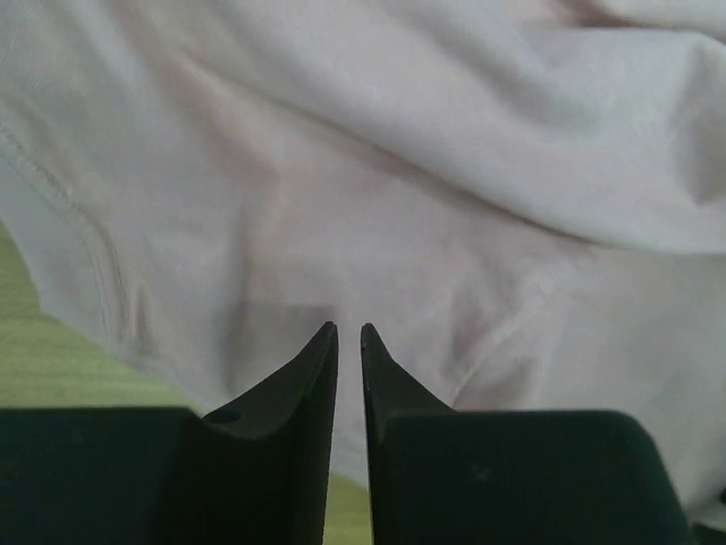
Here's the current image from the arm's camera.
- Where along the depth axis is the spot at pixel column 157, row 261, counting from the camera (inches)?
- 6.3 inches
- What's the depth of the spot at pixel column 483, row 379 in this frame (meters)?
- 0.192 meters
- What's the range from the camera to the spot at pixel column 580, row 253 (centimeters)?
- 18.4 centimeters
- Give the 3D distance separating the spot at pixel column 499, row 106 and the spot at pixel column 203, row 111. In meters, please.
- 0.099 meters
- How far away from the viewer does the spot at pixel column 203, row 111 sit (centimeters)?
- 15.1 centimeters
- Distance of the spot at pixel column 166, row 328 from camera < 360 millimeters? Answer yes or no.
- Yes
